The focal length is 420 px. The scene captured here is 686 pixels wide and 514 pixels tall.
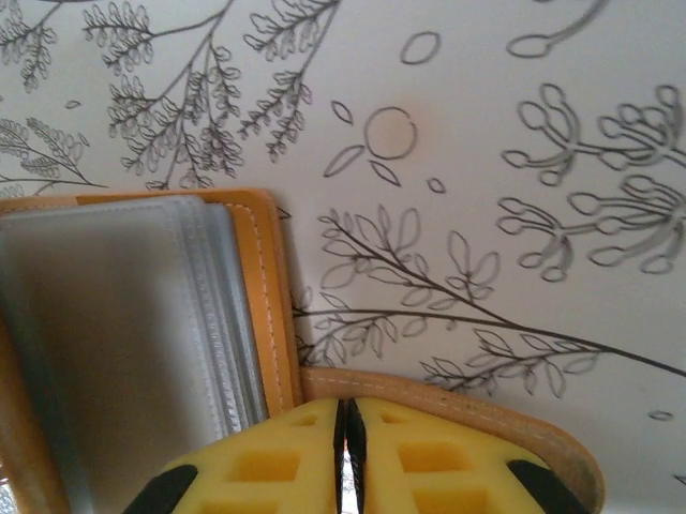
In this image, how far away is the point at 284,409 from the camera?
0.090 m

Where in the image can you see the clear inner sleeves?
(119, 321)

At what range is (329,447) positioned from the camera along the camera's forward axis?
2.67 inches

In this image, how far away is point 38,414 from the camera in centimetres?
9.7

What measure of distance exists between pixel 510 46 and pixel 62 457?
12.9 cm

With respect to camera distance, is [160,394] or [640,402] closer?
[640,402]

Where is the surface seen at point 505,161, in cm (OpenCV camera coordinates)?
(2.5, -1.5, 6.6)

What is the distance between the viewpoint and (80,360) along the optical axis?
0.092 meters

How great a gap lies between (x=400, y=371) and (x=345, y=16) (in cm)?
6.6

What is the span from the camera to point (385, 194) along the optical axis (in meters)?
0.075

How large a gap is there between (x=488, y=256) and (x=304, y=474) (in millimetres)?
45

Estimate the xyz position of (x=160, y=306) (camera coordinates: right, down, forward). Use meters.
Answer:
(-0.037, 0.010, 0.084)

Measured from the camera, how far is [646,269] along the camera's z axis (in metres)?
0.063

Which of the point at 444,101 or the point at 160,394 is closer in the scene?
the point at 444,101

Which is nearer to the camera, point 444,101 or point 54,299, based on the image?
point 444,101

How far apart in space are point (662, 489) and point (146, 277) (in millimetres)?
102

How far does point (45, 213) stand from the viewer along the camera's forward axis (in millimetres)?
82

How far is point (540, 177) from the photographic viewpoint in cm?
6.5
